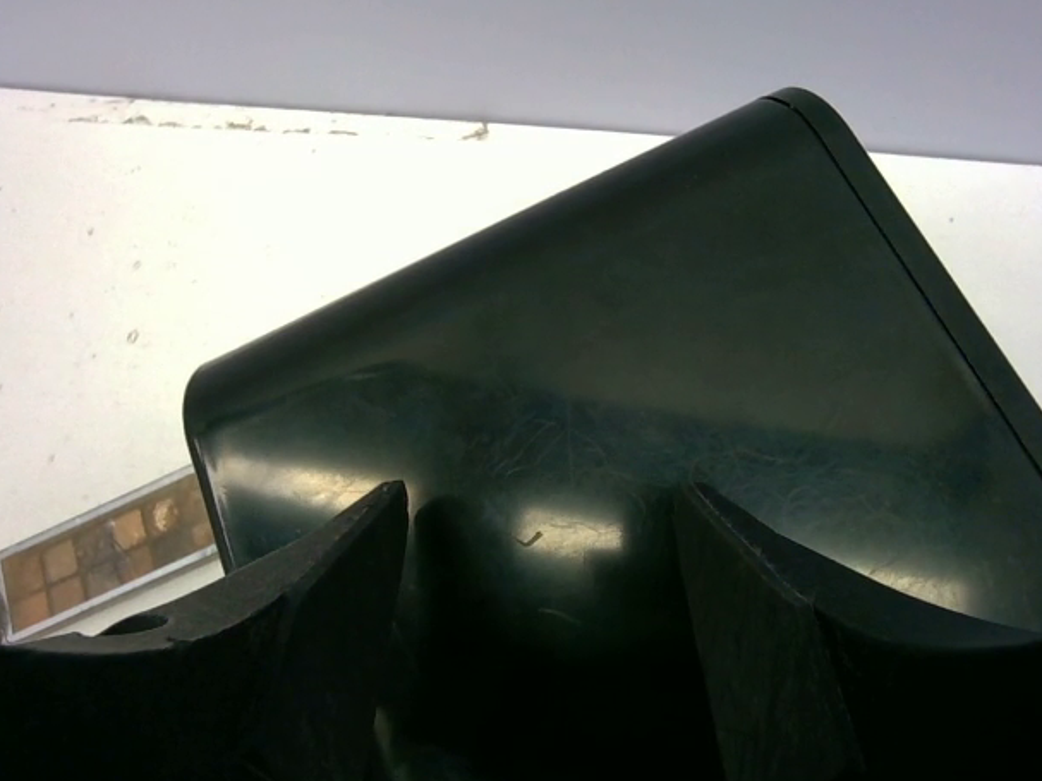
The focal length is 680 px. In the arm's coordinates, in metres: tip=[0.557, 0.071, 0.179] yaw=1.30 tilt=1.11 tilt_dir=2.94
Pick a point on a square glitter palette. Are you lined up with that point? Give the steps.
Square glitter palette: at (153, 532)
Where the gripper would land if lowered vertically: (545, 506)
Gap right in the image ~ -0.238 m
Gap up in the image ~ 0.011 m, ignoring height (the point only appears below the landing spot because of the viewpoint)
Image right, in the arm's axes = (cos(yaw), sin(yaw)) = (cos(1.30), sin(1.30)) = (0.267, 0.964)
Image up, in the arm's axes = (-sin(yaw), cos(yaw)) = (-0.964, 0.267)
Move = gap right * image right + gap up * image up = -0.238 * (0.267, 0.964) + 0.011 * (-0.964, 0.267) = (-0.074, -0.226) m
New position = tip + move = (0.557, 0.071) + (-0.074, -0.226) = (0.483, -0.155) m
Length of the move = sqrt((-0.074)**2 + (-0.226)**2) = 0.238 m
Lined up (within 0.02 m)? 0.238 >= 0.02, so no
